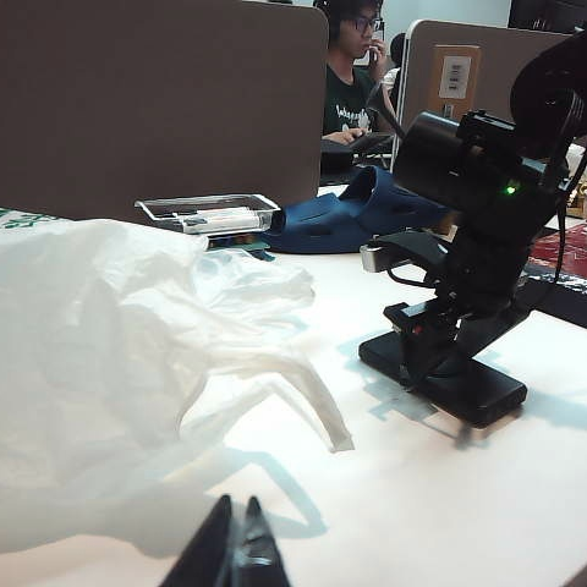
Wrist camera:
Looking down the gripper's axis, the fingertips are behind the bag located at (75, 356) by 7.3 inches.
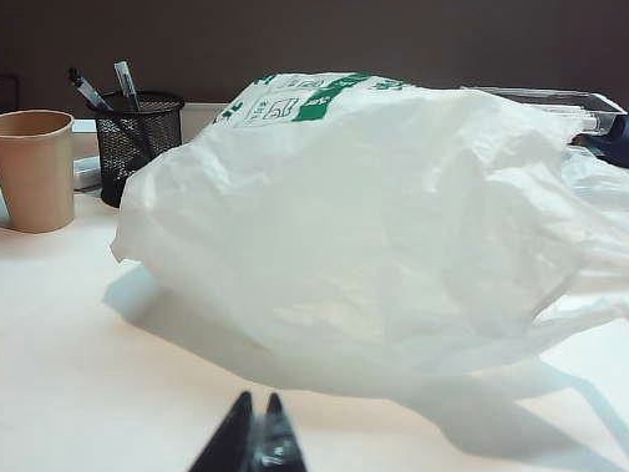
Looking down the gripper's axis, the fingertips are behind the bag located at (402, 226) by 7.9 inches.
